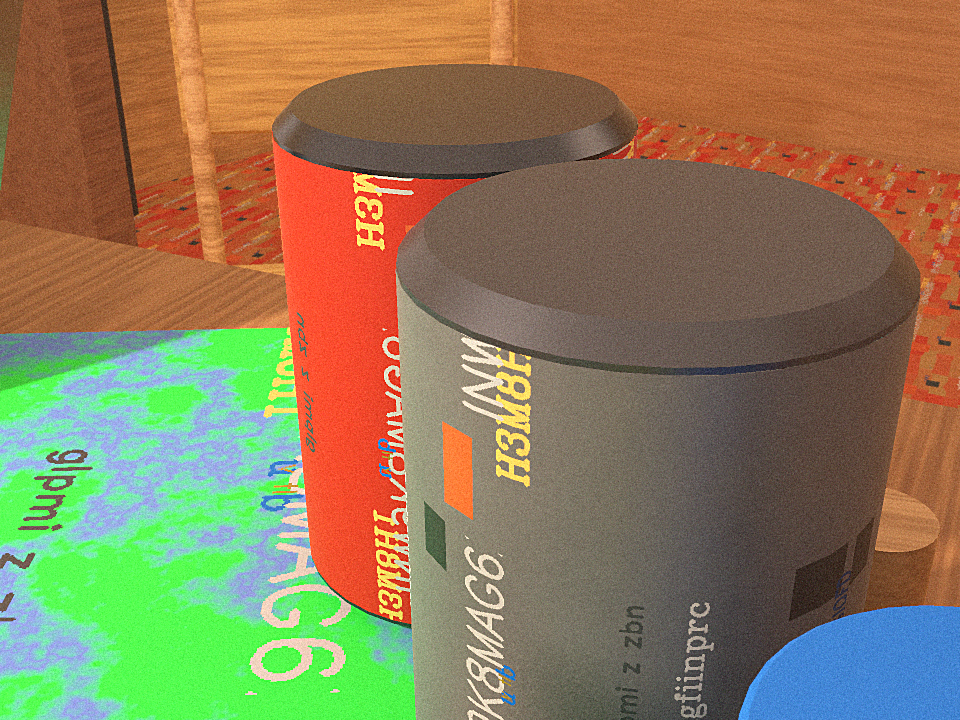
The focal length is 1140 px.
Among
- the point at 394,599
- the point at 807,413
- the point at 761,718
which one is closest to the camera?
the point at 761,718

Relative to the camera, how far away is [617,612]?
14.9 centimetres

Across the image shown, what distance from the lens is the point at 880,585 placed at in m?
0.233

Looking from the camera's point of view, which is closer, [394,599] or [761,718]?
[761,718]

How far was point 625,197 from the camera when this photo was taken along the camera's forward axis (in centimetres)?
17.5

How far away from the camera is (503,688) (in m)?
0.164

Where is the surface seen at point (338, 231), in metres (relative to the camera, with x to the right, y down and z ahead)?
(-0.026, -0.024, 0.211)

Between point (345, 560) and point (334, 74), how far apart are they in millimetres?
1237

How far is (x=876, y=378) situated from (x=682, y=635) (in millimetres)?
42

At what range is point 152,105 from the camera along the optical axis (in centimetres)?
323.6

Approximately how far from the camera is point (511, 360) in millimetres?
139

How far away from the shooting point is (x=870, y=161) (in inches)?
136.43

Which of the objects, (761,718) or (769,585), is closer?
(761,718)

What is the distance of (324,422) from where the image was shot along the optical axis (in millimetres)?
236

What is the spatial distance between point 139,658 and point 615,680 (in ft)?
0.427

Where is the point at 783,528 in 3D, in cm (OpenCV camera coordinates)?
(3.9, 2.2, 14.6)

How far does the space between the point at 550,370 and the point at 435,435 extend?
0.085 feet

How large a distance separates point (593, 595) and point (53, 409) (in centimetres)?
24.2

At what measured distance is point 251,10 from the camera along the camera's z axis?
1367 mm

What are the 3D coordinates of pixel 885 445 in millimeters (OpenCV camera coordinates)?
(55, 12, 155)

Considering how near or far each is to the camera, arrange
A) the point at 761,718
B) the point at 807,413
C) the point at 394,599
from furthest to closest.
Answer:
the point at 394,599, the point at 807,413, the point at 761,718

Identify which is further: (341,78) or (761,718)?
(341,78)

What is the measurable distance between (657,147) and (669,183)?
11.608 ft
